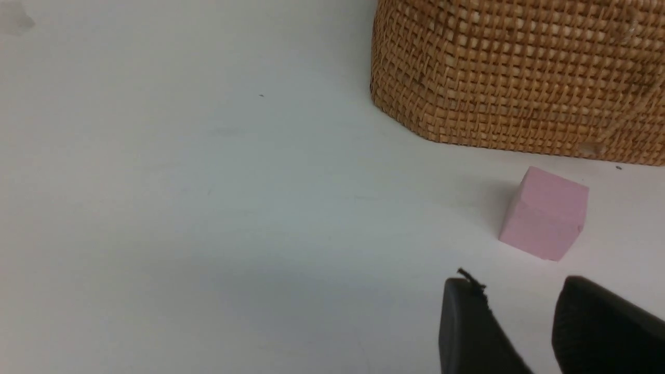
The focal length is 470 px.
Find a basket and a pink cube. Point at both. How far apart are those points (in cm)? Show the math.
Basket: at (527, 76), depth ≈ 28.5 cm
Pink cube: at (546, 216), depth ≈ 24.9 cm
Difference in the image plane ≈ 8.3 cm
Depth difference = 28.5 − 24.9 = 3.6 cm
Distance = √(difference in the image plane² + depth difference²) = √(8.3² + 3.6²) = 9.0 cm
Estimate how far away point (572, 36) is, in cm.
26.8
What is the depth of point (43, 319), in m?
0.20
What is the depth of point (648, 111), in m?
0.30
